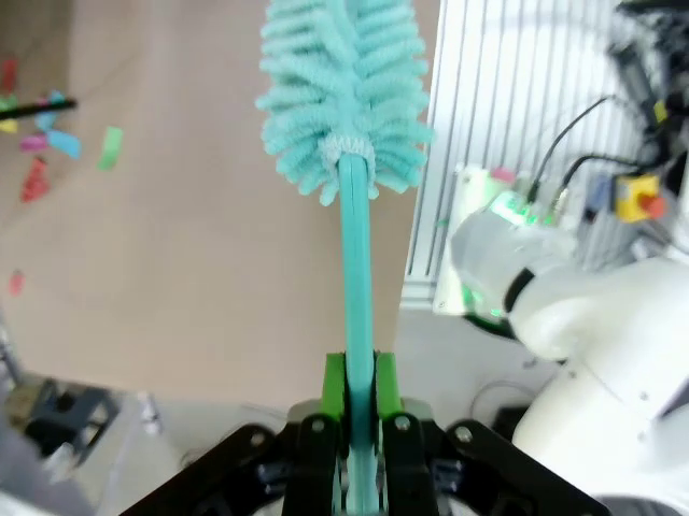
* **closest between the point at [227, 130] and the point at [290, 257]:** point at [227, 130]
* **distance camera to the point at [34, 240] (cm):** 39.2
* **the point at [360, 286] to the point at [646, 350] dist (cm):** 27.1
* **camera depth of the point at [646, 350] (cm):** 24.6
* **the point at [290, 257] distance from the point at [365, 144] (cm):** 32.8
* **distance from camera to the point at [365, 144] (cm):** 12.0
